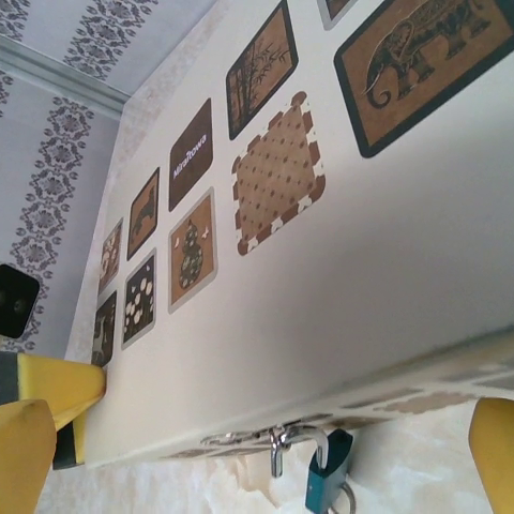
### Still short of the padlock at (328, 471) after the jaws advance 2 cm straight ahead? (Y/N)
Y

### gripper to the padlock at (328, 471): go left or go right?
right

